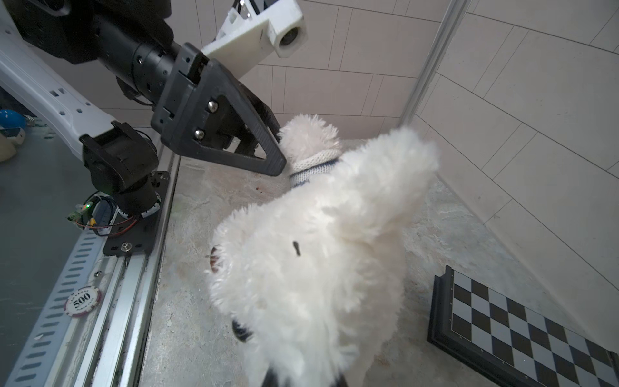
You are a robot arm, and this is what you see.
Which is nearest the camera out of the point at <194, 288> and the point at <383, 193>?
the point at <383, 193>

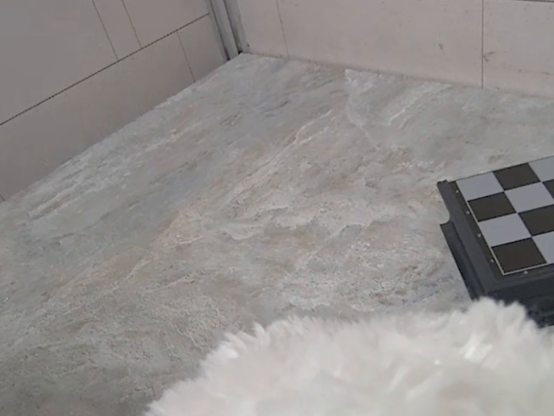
Which is nearest the camera out of the point at <52, 306> and the point at <226, 80>?
the point at <52, 306>

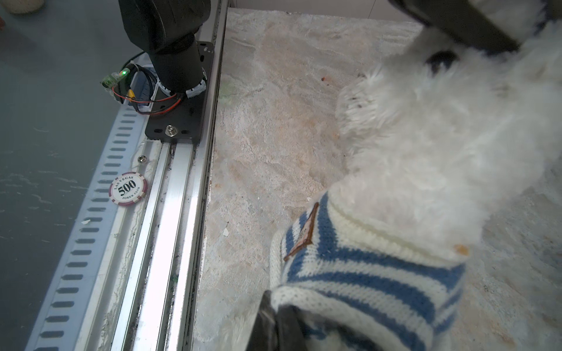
Which is nearest the camera out of the point at <491, 197> and the point at <291, 331>?
the point at <291, 331>

